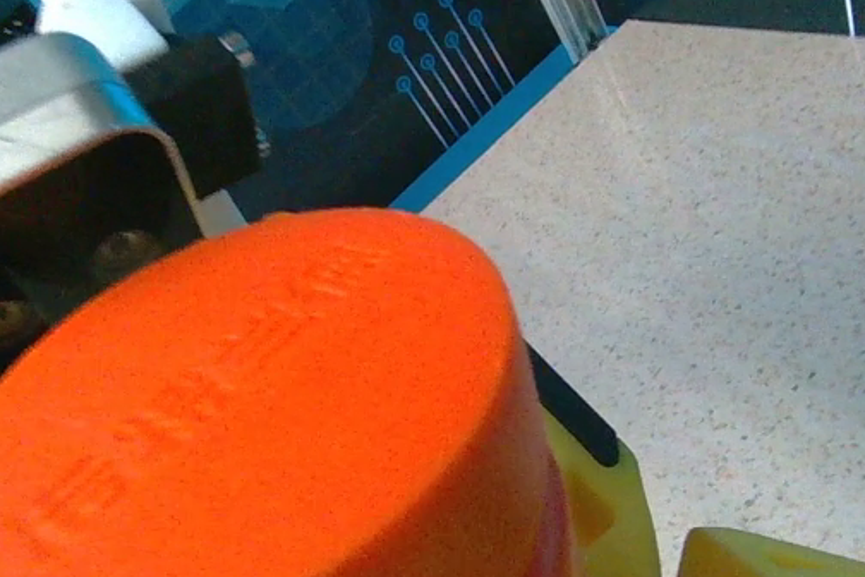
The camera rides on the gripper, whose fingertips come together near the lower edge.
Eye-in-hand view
With respect to the gripper tips, the lateral displacement of the orange cap seen at 248,495 is 1.1 cm to the left.
The orange cap seen at 248,495 has a depth from the camera of 4.4 cm.
